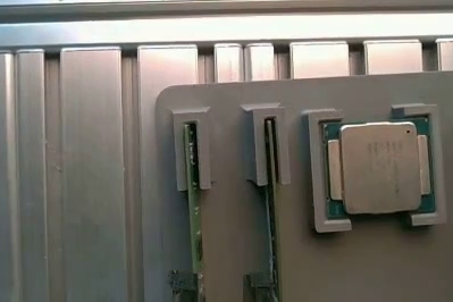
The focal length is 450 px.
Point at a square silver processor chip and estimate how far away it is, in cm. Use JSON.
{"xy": [378, 151], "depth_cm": 21.3}
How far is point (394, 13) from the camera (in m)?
0.24
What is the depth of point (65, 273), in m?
0.23
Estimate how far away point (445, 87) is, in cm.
23.1
